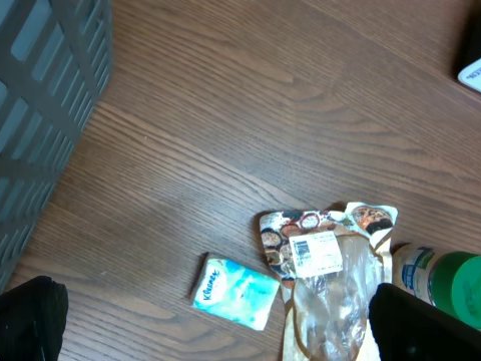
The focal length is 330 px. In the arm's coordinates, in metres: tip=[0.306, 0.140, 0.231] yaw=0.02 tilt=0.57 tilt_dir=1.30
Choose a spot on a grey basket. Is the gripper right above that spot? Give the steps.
Grey basket: pixel (3, 61)
Spot straight below the gripper: (171, 233)
Offset right in the picture ≈ -0.074 m
Offset up in the picture ≈ 0.081 m
Picture right, in the arm's axes = (cos(yaw), sin(yaw)) = (cos(0.02), sin(0.02)) = (1.000, 0.020)
Picture up, in the arm's axes = (-sin(yaw), cos(yaw)) = (-0.020, 1.000)
Move = offset right * picture right + offset up * picture up = -0.074 * (1.000, 0.020) + 0.081 * (-0.020, 1.000) = (-0.076, 0.080) m
Target = tip + move = (0.306, 0.140) + (-0.076, 0.080) = (0.230, 0.220) m
Distance to move = sqrt((-0.076)^2 + 0.080^2) = 0.110 m
Lined up (within 0.02 m)? 0.110 >= 0.02, so no
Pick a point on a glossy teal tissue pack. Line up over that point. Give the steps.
Glossy teal tissue pack: pixel (234, 291)
Spot straight below the gripper: (171, 233)
Offset right in the picture ≈ 0.060 m
Offset up in the picture ≈ -0.053 m
Picture right, in the arm's axes = (cos(yaw), sin(yaw)) = (cos(0.02), sin(0.02)) = (1.000, 0.020)
Picture up, in the arm's axes = (-sin(yaw), cos(yaw)) = (-0.020, 1.000)
Move = offset right * picture right + offset up * picture up = 0.060 * (1.000, 0.020) + (-0.053) * (-0.020, 1.000) = (0.061, -0.052) m
Target = tip + move = (0.306, 0.140) + (0.061, -0.052) = (0.367, 0.088) m
Distance to move = sqrt(0.061^2 + (-0.052)^2) = 0.080 m
Lined up already (within 0.02 m)? 0.080 >= 0.02, so no
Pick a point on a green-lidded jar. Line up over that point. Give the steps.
Green-lidded jar: pixel (459, 280)
Spot straight below the gripper: (171, 233)
Offset right in the picture ≈ 0.253 m
Offset up in the picture ≈ -0.037 m
Picture right, in the arm's axes = (cos(yaw), sin(yaw)) = (cos(0.02), sin(0.02)) = (1.000, 0.020)
Picture up, in the arm's axes = (-sin(yaw), cos(yaw)) = (-0.020, 1.000)
Move = offset right * picture right + offset up * picture up = 0.253 * (1.000, 0.020) + (-0.037) * (-0.020, 1.000) = (0.254, -0.032) m
Target = tip + move = (0.306, 0.140) + (0.254, -0.032) = (0.560, 0.108) m
Distance to move = sqrt(0.254^2 + (-0.032)^2) = 0.256 m
Lined up already (within 0.02 m)? 0.256 >= 0.02, so no
